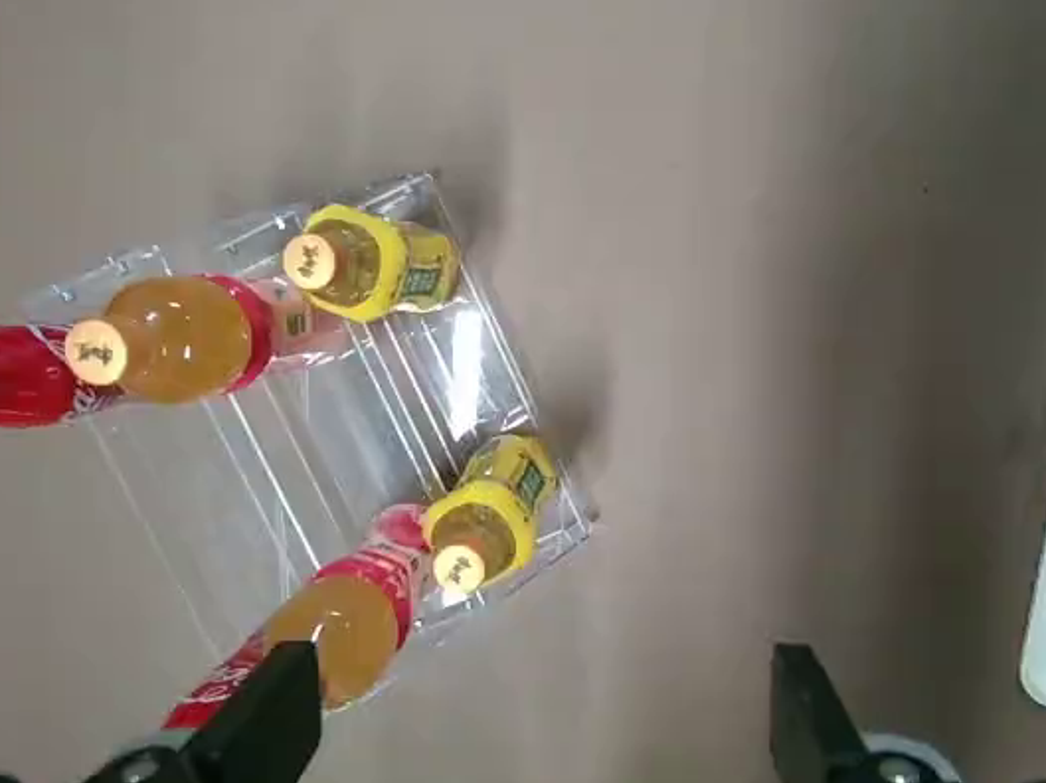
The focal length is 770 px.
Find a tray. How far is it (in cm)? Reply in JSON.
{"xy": [256, 485], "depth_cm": 64.2}
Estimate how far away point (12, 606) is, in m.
0.674
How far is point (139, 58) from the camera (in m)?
0.591
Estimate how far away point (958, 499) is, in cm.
61.3
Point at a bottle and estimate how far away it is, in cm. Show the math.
Location: (479, 528)
Edges: (459, 487), (533, 550)
Size in pixels = sqrt((533 - 459)^2 + (550 - 487)^2) = 97 px
Real size ≈ 5.9 cm
Distance = focal length * real size / size in pixels = 770 * 5.9 / 97 = 46.8 cm
